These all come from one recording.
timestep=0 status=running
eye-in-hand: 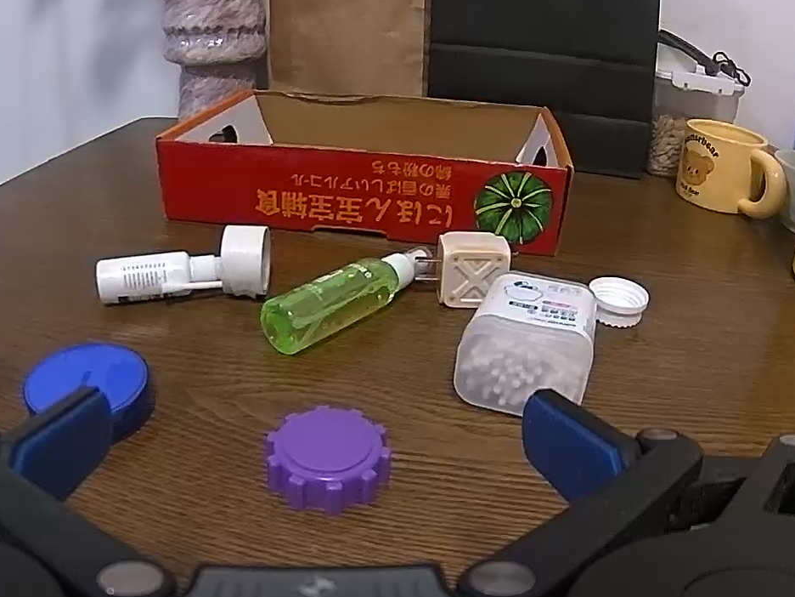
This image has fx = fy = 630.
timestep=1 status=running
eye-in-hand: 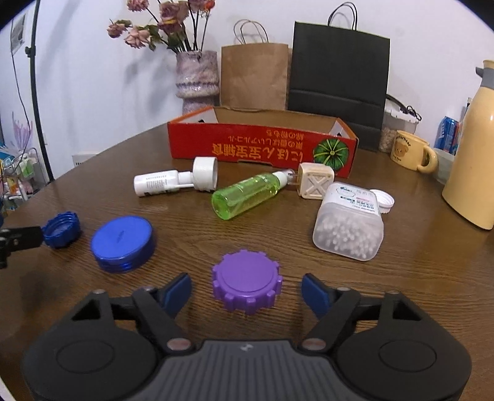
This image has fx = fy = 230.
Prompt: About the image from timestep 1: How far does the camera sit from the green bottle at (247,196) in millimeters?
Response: The distance between the lens and the green bottle at (247,196) is 249 millimetres.

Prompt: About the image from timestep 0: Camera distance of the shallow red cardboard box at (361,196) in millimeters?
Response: Looking through the camera, the shallow red cardboard box at (361,196) is about 482 millimetres away.

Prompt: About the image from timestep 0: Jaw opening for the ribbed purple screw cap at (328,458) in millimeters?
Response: Measured across, the ribbed purple screw cap at (328,458) comes to 55 millimetres.

